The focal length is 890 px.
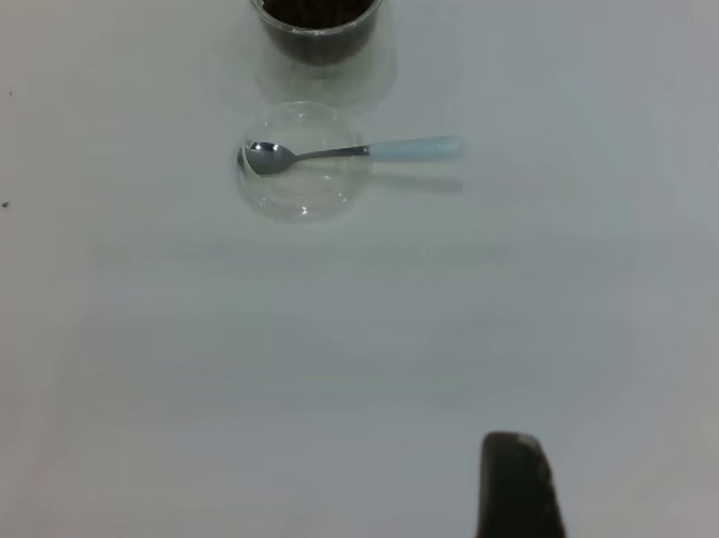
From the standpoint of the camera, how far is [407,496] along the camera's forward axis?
18.49 inches

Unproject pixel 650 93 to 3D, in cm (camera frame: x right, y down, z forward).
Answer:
(19.6, -11.9, 60.4)

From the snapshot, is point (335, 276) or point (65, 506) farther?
point (335, 276)

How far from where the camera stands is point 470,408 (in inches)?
19.41

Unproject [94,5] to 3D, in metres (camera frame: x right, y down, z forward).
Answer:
(-0.194, -0.194, 0.655)

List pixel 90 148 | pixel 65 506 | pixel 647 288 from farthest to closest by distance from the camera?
pixel 90 148 > pixel 647 288 > pixel 65 506

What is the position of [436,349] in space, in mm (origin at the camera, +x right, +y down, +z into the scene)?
(44, 46, 511)

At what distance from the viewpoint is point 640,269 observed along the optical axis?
0.535m

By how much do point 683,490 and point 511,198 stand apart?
19.9 cm

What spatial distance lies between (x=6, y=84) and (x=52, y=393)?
239 millimetres

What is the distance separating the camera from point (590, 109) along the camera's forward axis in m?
0.598

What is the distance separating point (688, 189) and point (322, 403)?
0.268 m

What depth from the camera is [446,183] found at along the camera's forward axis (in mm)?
570

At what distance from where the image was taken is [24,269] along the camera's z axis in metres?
0.543

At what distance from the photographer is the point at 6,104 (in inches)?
23.94

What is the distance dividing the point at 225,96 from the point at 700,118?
31.8 centimetres

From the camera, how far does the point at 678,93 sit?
1.979 feet

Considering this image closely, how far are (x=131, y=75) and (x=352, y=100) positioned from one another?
156 mm

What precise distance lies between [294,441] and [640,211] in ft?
0.841

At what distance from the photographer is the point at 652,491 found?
0.469 metres

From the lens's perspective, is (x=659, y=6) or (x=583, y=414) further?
(x=659, y=6)

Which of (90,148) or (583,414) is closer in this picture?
(583,414)

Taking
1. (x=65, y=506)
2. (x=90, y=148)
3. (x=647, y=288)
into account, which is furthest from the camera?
(x=90, y=148)
